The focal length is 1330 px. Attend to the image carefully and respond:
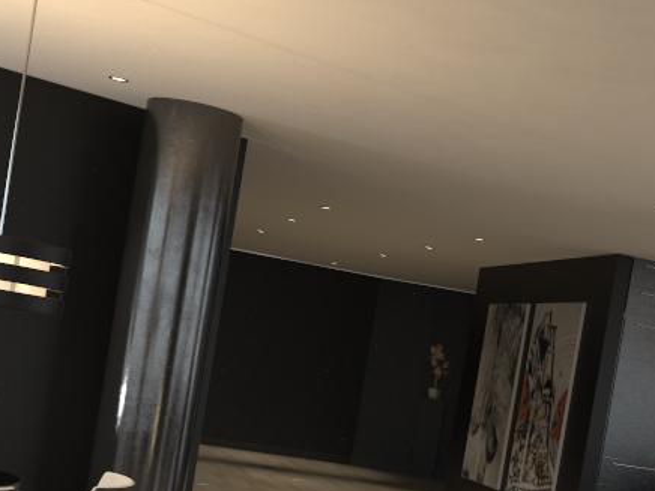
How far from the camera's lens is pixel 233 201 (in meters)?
8.70

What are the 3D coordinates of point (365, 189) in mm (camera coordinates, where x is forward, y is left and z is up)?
(10167, -295, 409)

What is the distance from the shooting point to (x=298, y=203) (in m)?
11.9

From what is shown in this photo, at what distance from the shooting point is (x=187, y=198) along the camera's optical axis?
25.5ft

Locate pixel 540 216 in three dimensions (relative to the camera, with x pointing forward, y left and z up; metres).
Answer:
(9.87, -1.58, 0.22)

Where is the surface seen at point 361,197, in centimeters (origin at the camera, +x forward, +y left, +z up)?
(1066, -27, 37)

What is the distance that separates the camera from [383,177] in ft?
30.7

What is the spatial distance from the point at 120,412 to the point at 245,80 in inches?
81.5

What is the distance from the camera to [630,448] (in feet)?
36.4

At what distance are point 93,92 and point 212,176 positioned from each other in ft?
2.94

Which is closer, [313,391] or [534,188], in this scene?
[534,188]

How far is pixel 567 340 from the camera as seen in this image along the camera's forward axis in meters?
11.8

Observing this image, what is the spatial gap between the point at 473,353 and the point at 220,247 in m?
6.99

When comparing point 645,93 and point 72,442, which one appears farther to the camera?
point 72,442

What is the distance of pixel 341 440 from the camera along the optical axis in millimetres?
18967

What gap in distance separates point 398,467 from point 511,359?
20.2 feet

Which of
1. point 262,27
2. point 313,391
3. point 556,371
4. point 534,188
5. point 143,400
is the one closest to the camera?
point 262,27

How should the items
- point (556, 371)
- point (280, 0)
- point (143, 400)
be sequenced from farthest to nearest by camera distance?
point (556, 371) → point (143, 400) → point (280, 0)

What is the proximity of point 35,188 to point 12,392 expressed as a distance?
3.87 ft

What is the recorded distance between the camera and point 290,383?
1886cm

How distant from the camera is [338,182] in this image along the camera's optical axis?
1003cm

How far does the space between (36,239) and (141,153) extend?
788 millimetres

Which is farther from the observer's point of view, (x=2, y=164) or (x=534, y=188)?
(x=534, y=188)
